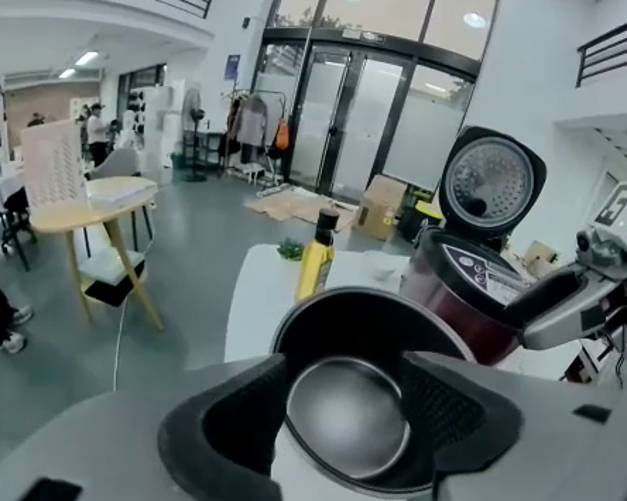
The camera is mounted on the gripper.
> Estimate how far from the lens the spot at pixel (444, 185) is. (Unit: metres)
0.46
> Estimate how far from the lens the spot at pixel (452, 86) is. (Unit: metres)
2.13
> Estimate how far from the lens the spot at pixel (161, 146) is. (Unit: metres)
3.51
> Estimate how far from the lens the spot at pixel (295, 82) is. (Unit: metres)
2.92
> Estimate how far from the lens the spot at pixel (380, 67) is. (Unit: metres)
2.40
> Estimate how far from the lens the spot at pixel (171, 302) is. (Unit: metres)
1.24
